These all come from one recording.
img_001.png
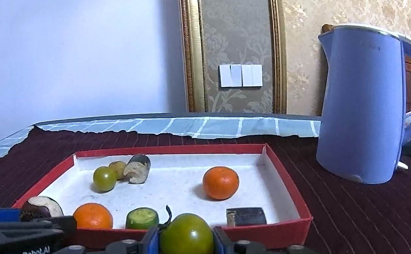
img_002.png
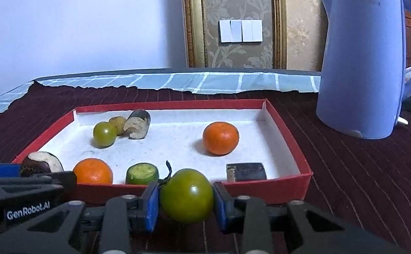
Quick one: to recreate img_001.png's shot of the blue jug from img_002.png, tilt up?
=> yes
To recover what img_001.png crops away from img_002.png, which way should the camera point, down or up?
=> down
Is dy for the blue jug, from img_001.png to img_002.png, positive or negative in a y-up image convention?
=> positive
